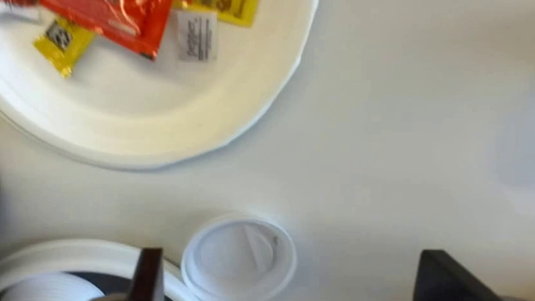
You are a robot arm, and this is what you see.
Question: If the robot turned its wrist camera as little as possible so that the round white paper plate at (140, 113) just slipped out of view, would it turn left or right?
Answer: right

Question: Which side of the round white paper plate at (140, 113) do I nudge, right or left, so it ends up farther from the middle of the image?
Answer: right

